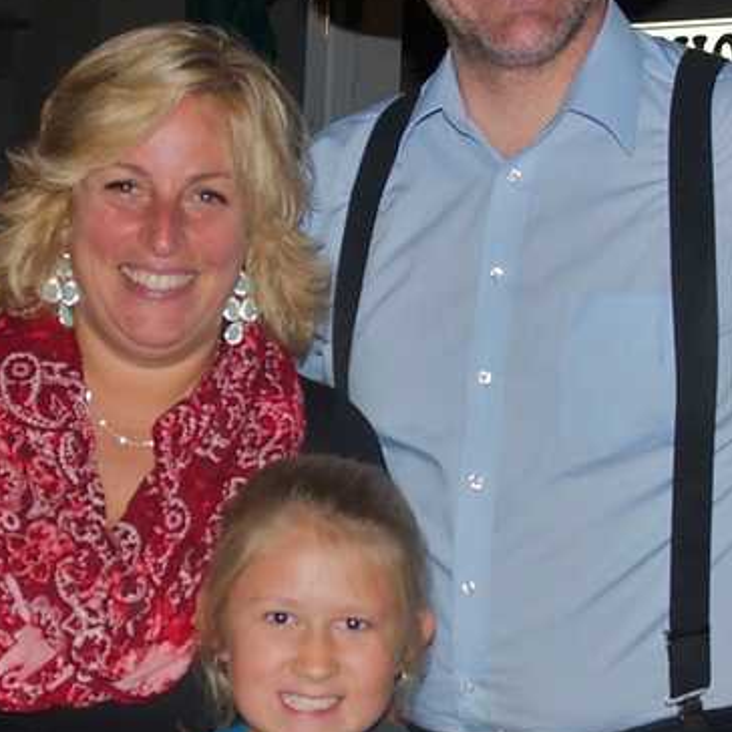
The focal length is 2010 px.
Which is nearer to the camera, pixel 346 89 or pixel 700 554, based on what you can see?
pixel 700 554

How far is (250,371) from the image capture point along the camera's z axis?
2.71 meters

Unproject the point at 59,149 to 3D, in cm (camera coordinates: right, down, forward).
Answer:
(-41, -29, 266)

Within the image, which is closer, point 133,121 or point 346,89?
point 133,121

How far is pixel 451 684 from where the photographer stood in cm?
257

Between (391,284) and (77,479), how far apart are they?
49cm

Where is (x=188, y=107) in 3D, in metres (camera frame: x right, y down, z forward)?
(-0.23, -0.34, 2.63)

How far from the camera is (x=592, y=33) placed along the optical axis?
2648 mm

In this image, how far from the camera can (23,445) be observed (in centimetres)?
259

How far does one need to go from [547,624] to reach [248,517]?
40 cm

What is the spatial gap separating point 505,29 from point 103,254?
0.60 meters

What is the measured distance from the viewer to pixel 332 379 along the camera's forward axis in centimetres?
279

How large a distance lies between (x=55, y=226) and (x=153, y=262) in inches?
7.6

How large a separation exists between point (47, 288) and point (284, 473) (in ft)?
1.54

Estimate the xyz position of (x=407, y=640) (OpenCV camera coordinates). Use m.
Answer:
(0.05, 0.33, 2.44)

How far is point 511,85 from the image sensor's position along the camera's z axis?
2.64 m

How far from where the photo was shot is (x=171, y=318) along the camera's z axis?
8.58 feet

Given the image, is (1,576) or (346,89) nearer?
(1,576)

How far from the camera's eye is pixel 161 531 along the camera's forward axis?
2.59 meters

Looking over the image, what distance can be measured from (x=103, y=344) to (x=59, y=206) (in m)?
0.20

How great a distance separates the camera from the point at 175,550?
8.47ft
